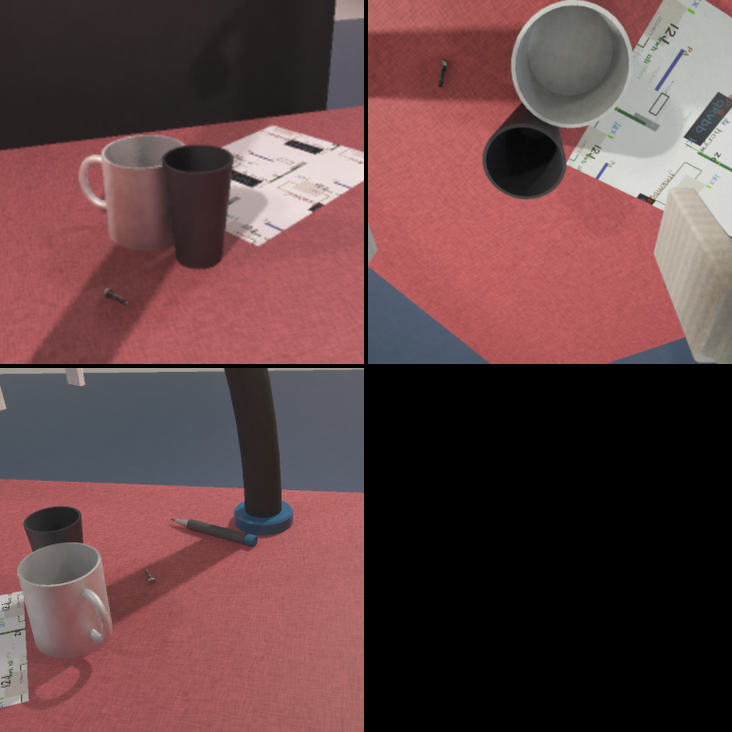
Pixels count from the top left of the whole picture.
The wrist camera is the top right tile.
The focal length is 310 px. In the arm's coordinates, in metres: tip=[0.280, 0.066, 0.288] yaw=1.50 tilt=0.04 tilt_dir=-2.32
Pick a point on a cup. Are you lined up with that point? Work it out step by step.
Cup: at (525, 156)
Going straight down, the gripper lands at: (551, 61)
Error right in the picture ≈ -0.024 m
Error up in the picture ≈ -0.088 m
Picture right, in the arm's axes = (cos(yaw), sin(yaw)) = (cos(1.50), sin(1.50)) = (0.071, 0.997)
Picture up, in the arm's axes = (-sin(yaw), cos(yaw)) = (-0.997, 0.071)
Move = error right * picture right + error up * picture up = -0.024 * (0.071, 0.997) + (-0.088) * (-0.997, 0.071) = (0.086, -0.030) m
Goal = tip + move = (0.280, 0.066) + (0.086, -0.030) = (0.366, 0.036) m
Length of the move = sqrt(0.086^2 + (-0.030)^2) = 0.091 m
Lined up (within 0.02 m)? 0.091 >= 0.02, so no
